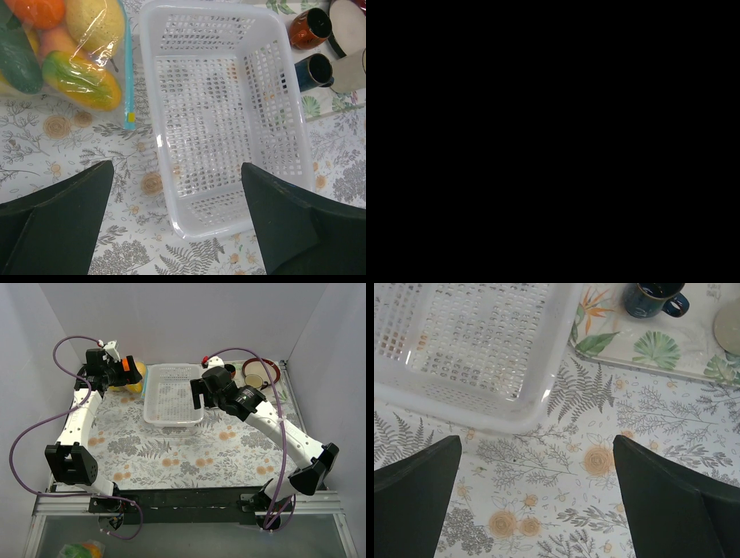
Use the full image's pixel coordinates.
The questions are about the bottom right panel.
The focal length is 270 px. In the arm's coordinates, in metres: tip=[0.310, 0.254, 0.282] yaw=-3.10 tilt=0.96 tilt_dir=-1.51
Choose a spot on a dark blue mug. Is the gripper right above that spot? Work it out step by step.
Dark blue mug: at (655, 284)
Where the gripper would land: (541, 435)
Gap right in the picture ≈ 0.156 m
Gap up in the picture ≈ 0.209 m
Picture right, in the arm's axes = (cos(yaw), sin(yaw)) = (cos(-3.10), sin(-3.10)) = (-0.999, -0.042)
Picture up, in the arm's axes = (-sin(yaw), cos(yaw)) = (0.042, -0.999)
Move = gap right * picture right + gap up * picture up = 0.156 * (-0.999, -0.042) + 0.209 * (0.042, -0.999) = (-0.147, -0.215) m
New position = tip + move = (0.310, 0.254) + (-0.147, -0.215) = (0.163, 0.039) m
Distance to move = sqrt((-0.147)^2 + (-0.215)^2) = 0.260 m
Lined up (within 0.02 m)? 0.260 >= 0.02, so no
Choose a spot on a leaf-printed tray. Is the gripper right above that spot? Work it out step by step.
Leaf-printed tray: at (649, 351)
Where the gripper would land: (541, 435)
Gap right in the picture ≈ 0.164 m
Gap up in the picture ≈ 0.128 m
Picture right, in the arm's axes = (cos(yaw), sin(yaw)) = (cos(-3.10), sin(-3.10)) = (-0.999, -0.042)
Picture up, in the arm's axes = (-sin(yaw), cos(yaw)) = (0.042, -0.999)
Move = gap right * picture right + gap up * picture up = 0.164 * (-0.999, -0.042) + 0.128 * (0.042, -0.999) = (-0.158, -0.135) m
New position = tip + move = (0.310, 0.254) + (-0.158, -0.135) = (0.152, 0.119) m
Distance to move = sqrt((-0.158)^2 + (-0.135)^2) = 0.208 m
Lined up (within 0.02 m)? 0.208 >= 0.02, so no
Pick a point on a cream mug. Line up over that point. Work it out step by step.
Cream mug: at (738, 324)
Where the gripper would land: (541, 435)
Gap right in the picture ≈ 0.260 m
Gap up in the picture ≈ 0.148 m
Picture right, in the arm's axes = (cos(yaw), sin(yaw)) = (cos(-3.10), sin(-3.10)) = (-0.999, -0.042)
Picture up, in the arm's axes = (-sin(yaw), cos(yaw)) = (0.042, -0.999)
Move = gap right * picture right + gap up * picture up = 0.260 * (-0.999, -0.042) + 0.148 * (0.042, -0.999) = (-0.254, -0.159) m
New position = tip + move = (0.310, 0.254) + (-0.254, -0.159) = (0.056, 0.095) m
Distance to move = sqrt((-0.254)^2 + (-0.159)^2) = 0.300 m
Lined up before the move (within 0.02 m)? 0.300 >= 0.02, so no
